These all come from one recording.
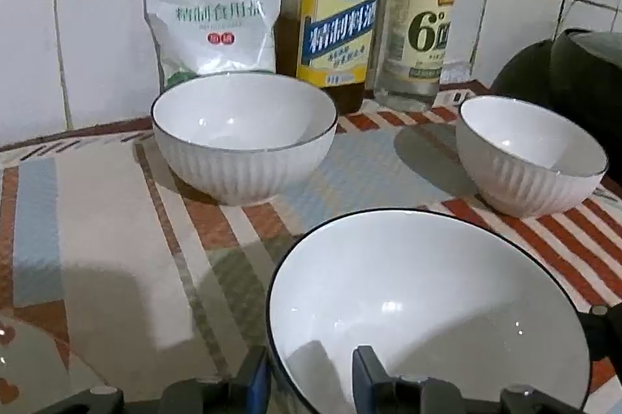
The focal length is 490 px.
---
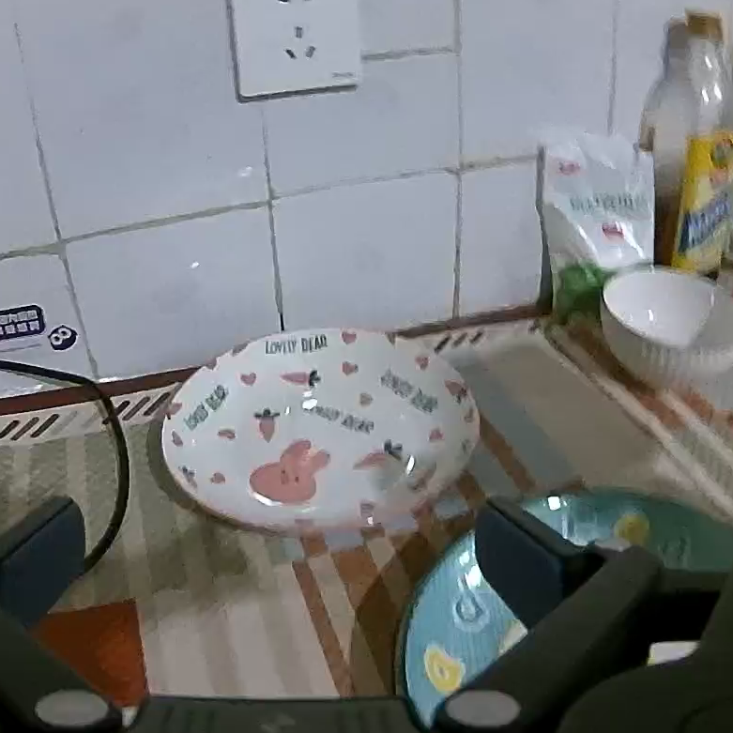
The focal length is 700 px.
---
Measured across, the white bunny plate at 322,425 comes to 20 centimeters.
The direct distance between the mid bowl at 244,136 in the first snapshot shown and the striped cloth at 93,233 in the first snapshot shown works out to 13 centimeters.
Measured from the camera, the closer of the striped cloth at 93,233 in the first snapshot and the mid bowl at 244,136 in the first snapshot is the striped cloth.
